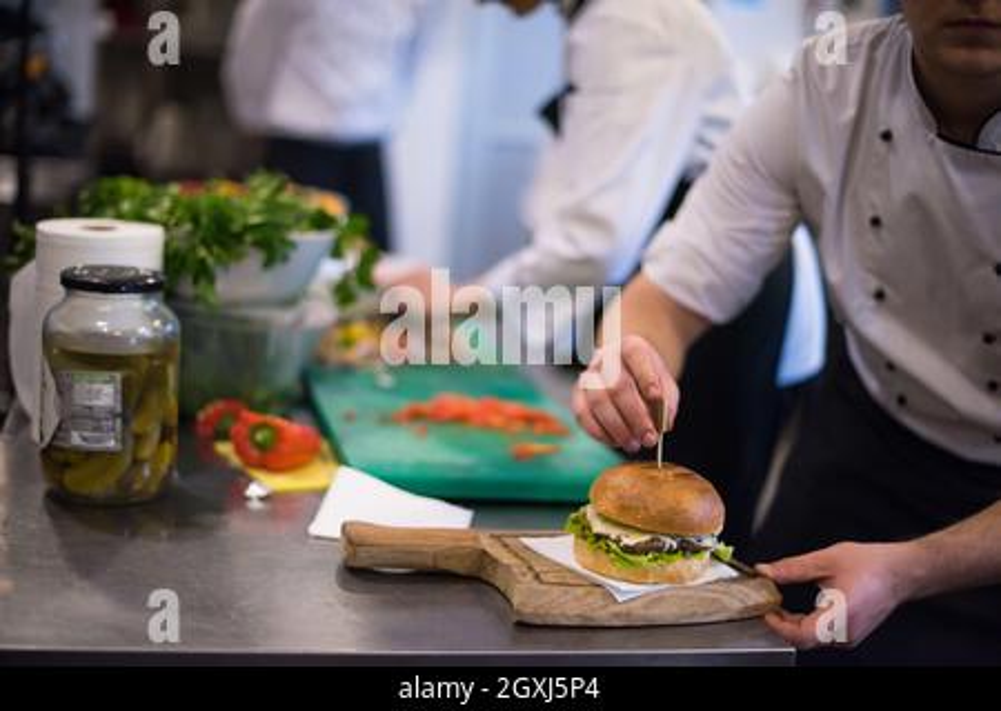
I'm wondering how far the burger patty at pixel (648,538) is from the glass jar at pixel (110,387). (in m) 0.43
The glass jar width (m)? 0.10
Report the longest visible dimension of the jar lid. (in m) 0.08
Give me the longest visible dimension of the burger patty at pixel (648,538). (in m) 0.09
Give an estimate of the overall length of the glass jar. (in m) 0.18
